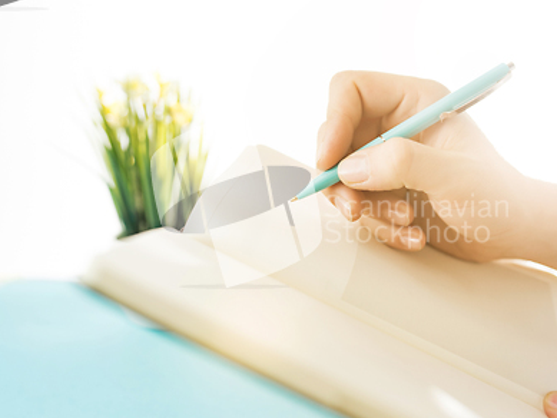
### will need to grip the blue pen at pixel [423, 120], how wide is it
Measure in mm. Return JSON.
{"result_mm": 9}

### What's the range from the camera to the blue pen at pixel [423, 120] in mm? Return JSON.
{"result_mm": 287}

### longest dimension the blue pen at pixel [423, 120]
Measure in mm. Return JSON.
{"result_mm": 132}

